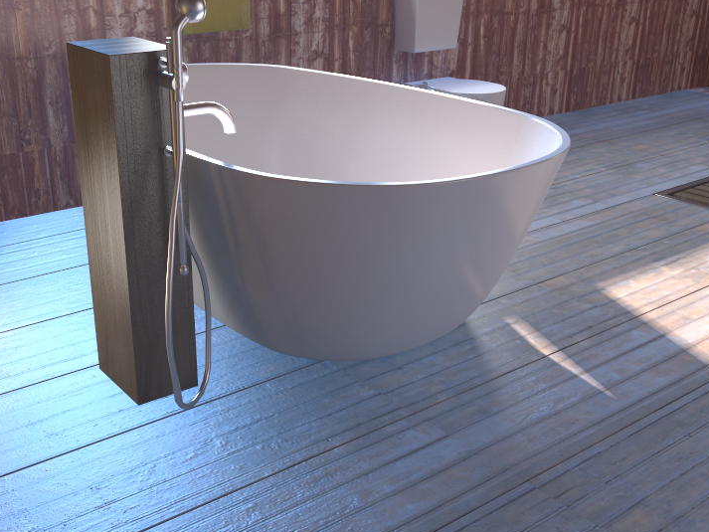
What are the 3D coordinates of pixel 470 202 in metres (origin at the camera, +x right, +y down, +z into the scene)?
(0.30, -0.16, 2.29)

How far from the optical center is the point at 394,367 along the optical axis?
2664mm

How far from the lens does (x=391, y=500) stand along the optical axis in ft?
6.75

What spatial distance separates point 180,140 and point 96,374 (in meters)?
0.83

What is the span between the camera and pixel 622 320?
3011 mm

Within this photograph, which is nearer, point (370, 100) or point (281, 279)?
point (281, 279)

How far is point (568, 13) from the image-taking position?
5.78 metres

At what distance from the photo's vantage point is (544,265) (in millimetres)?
3468

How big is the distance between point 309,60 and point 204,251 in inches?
89.3

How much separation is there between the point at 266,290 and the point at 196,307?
2.10 ft

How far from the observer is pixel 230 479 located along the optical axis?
83.1 inches

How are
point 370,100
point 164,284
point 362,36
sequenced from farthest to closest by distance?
point 362,36 → point 370,100 → point 164,284

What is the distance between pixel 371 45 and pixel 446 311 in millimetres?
2611

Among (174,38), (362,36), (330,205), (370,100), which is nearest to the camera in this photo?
(174,38)

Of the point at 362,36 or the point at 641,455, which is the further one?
the point at 362,36

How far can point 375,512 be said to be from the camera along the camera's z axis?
79.4 inches

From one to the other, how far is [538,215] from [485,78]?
1.72m

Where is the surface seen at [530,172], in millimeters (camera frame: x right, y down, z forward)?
(465, -247, 2372)

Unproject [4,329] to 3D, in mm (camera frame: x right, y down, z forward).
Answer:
(-1146, 208, 2829)

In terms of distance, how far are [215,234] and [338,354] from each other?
19.9 inches

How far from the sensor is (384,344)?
2580mm

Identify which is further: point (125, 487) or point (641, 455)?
point (641, 455)

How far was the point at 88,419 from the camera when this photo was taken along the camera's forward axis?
2.34 m
